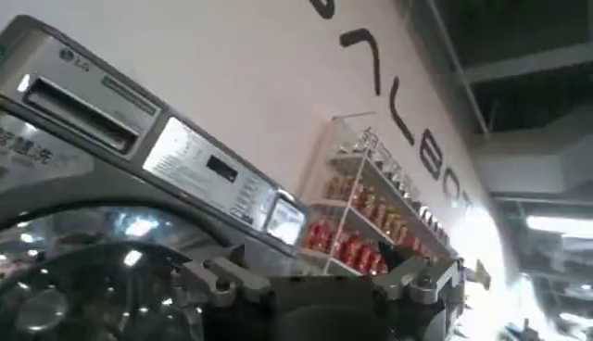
grey LG control panel pixel ... (199,167)
camera range to the point at (300,86) ... 2.053 m
